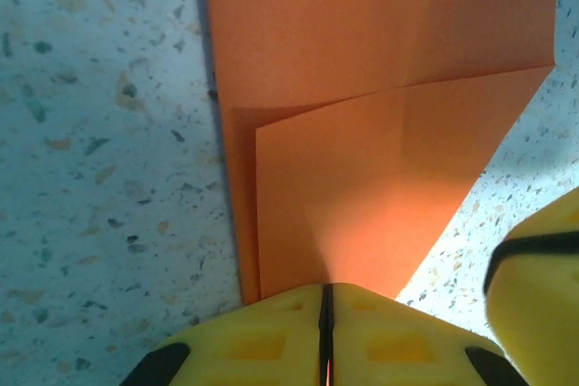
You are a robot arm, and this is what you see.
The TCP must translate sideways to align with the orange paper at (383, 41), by 1 centimetre right.
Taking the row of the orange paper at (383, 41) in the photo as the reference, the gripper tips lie below it.
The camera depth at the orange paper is 8 centimetres.
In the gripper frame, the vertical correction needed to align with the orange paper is 6 centimetres up.
